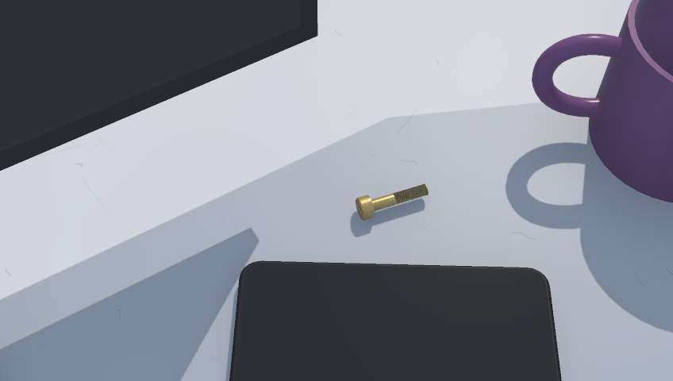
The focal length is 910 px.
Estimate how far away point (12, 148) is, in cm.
36.2
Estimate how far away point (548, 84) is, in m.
0.442
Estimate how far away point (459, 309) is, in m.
0.406
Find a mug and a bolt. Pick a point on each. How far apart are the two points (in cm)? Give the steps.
Mug: at (624, 96), depth ≈ 42.5 cm
Bolt: at (387, 201), depth ≈ 43.9 cm
Gap across the image ≈ 12.0 cm
Depth gap = 43.9 − 42.5 = 1.4 cm
Total distance = √(gap across the image² + depth gap²) = √(12.0² + 1.4²) = 12.1 cm
